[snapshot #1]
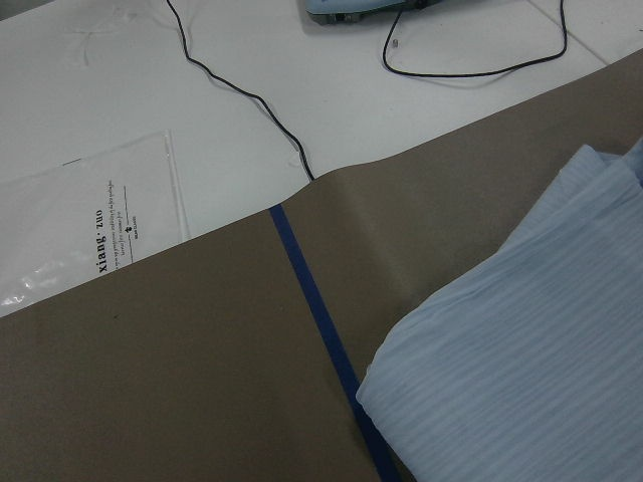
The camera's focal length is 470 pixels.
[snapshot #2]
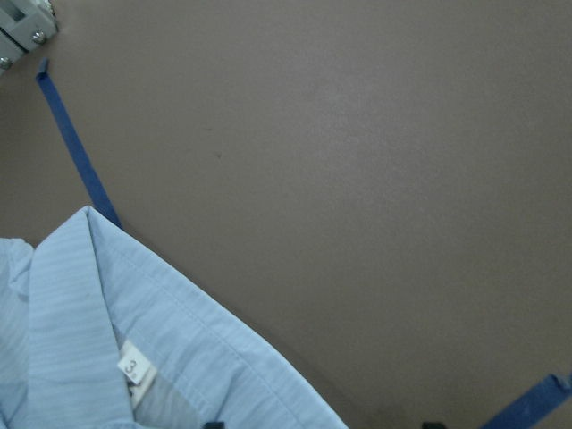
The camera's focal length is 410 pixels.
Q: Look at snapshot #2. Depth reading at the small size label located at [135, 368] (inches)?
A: about 8.0 in
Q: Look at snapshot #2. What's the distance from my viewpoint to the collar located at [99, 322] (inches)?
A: about 8.6 in
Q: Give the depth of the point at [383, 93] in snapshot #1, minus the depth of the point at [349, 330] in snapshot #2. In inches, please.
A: 14.6 in
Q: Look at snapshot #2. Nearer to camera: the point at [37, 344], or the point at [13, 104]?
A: the point at [37, 344]
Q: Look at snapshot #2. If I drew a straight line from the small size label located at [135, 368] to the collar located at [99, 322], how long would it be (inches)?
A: about 1.3 in
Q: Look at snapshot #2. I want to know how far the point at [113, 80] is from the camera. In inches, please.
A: about 11.4 in
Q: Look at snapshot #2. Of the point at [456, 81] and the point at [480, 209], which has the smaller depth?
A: the point at [480, 209]
